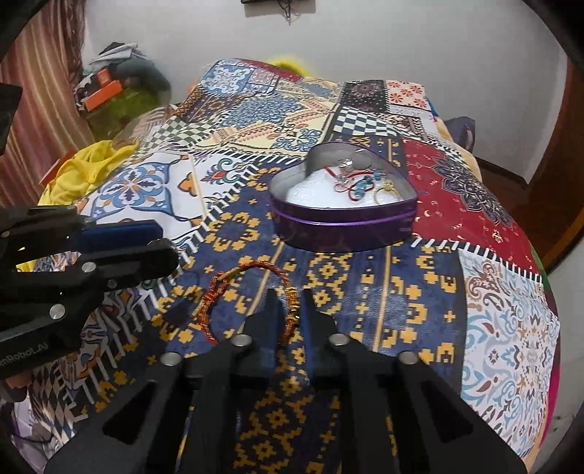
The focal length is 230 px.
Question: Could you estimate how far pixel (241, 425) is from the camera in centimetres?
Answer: approximately 7.7 cm

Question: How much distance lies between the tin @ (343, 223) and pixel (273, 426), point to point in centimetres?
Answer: approximately 11.4 cm

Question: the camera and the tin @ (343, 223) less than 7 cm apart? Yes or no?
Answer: no

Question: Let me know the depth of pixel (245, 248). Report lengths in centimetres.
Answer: approximately 15.5 cm

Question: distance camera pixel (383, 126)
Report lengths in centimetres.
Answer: approximately 26.5 cm

